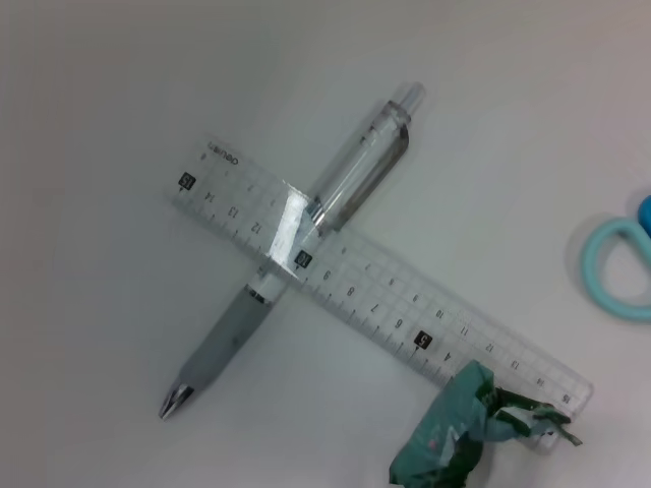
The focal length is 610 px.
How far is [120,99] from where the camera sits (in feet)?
0.792

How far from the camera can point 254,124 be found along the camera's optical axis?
0.763 feet

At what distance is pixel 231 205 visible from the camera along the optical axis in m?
0.224

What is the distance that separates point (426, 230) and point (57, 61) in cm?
16.0

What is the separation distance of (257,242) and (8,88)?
122mm

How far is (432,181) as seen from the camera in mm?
221

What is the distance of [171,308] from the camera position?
22.8 centimetres

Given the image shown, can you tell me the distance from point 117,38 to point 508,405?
197 mm

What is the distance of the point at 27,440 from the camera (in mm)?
230

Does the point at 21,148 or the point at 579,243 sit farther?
the point at 21,148

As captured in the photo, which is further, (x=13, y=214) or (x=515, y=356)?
(x=13, y=214)

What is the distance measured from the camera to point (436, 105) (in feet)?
0.735

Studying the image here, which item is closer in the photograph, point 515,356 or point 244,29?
point 515,356

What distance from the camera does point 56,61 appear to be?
247mm

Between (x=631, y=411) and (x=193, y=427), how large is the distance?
0.488 feet

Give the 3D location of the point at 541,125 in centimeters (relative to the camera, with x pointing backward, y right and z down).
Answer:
(-21.8, 7.4, -4.2)

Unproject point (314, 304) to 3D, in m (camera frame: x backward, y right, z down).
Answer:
(-0.221, -0.006, 0.021)

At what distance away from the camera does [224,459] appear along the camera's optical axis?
0.720ft

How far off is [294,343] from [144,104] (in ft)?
0.357

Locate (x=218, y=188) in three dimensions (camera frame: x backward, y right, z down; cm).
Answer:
(-22.6, -4.2, -2.1)

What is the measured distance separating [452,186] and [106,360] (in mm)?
142
